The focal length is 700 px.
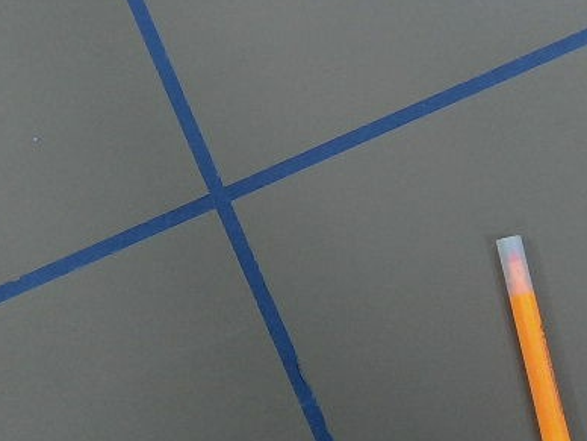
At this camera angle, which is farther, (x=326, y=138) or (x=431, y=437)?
(x=326, y=138)

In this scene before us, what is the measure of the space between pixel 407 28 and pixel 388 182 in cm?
10.5

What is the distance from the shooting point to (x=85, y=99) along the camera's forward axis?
1.512 ft

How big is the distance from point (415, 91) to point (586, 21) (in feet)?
0.408

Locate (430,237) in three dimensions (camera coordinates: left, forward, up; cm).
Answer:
(-8.6, 43.7, -1.0)

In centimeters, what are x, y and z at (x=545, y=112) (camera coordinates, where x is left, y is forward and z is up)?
(-16.3, 44.3, 7.0)

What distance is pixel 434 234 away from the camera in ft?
1.433

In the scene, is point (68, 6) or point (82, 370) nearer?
point (82, 370)

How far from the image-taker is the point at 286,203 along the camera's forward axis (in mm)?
445

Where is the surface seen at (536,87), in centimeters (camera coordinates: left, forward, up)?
(-15.8, 44.6, 8.7)

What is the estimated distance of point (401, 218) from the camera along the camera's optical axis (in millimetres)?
439

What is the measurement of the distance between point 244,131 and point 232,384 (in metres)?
0.158

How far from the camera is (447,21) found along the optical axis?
455mm

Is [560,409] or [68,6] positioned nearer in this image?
[560,409]

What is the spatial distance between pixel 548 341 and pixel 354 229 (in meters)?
0.138

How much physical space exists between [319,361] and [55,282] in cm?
17.0

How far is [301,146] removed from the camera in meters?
0.449

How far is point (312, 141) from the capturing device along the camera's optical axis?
1.474ft

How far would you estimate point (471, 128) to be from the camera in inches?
17.50

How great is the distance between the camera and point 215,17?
46.4 cm

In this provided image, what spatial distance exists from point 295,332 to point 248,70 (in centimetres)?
17.1
